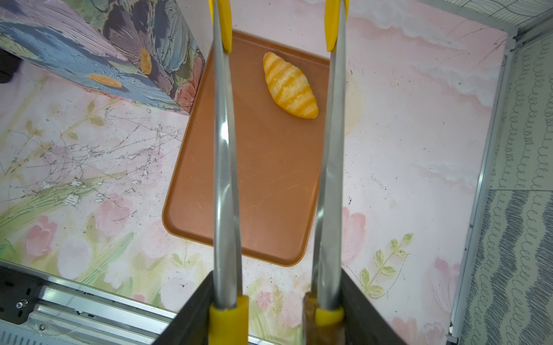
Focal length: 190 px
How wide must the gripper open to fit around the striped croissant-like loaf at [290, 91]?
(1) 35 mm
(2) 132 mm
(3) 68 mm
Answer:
3
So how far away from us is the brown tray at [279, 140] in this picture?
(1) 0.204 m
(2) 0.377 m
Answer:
2
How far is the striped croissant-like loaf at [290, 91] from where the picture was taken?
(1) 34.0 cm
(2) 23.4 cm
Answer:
1
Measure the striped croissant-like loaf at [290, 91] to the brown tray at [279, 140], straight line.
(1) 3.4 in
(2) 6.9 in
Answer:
1
